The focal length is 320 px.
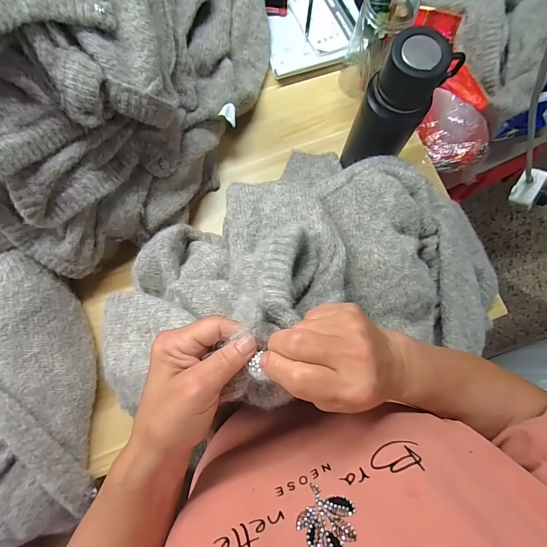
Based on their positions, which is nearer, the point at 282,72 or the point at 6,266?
the point at 6,266

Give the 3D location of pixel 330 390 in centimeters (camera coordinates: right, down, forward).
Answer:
(3.4, 6.9, 18.3)

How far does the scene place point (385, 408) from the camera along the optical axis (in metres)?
0.25

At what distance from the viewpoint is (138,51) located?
15.72 inches

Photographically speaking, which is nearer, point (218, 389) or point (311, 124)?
point (218, 389)

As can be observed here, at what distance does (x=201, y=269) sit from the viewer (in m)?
0.45

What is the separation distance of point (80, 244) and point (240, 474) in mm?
396

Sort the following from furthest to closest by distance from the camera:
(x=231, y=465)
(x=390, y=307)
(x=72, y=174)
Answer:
(x=72, y=174) → (x=390, y=307) → (x=231, y=465)

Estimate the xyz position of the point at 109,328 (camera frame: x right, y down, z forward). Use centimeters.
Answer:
(-21.3, 7.2, 41.1)

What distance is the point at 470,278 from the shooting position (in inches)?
17.39

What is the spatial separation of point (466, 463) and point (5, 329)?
542 millimetres

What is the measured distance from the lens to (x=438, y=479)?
0.19 metres

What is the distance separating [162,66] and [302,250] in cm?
31.9

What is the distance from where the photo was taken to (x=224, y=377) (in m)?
0.21

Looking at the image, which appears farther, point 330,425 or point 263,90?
point 263,90

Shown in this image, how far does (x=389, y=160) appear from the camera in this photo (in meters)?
0.42

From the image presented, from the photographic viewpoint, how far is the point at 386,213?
0.41 metres

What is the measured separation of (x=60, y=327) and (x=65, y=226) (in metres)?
0.15

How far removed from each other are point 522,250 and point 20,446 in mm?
1617

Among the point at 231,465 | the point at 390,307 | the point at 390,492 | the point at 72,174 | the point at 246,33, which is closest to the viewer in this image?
the point at 390,492

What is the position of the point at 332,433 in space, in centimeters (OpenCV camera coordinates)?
(4.7, 12.8, 24.8)

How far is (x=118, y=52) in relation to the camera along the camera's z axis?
1.291 ft

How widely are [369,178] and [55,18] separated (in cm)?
39.3
